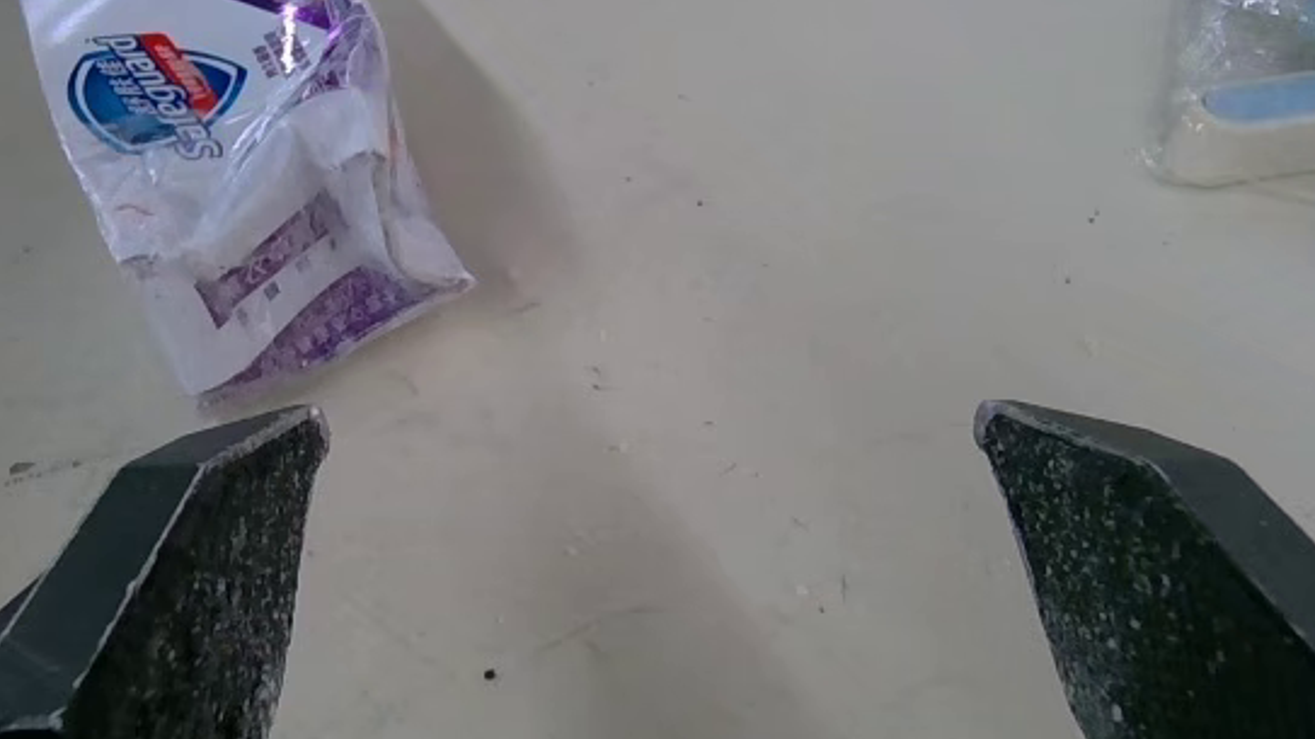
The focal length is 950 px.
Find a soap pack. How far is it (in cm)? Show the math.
Location: (226, 141)
Opposite edges: (70, 166), (386, 51)
Size in the image = sqrt((386 - 70)^2 + (166 - 51)^2) = 336 px
Physical size: about 5.6 cm
Distance = focal length * physical size / size in the image = 950 * 5.6 / 336 = 15.8 cm
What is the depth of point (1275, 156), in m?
0.20
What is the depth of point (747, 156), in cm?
20.6
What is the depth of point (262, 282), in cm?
15.4
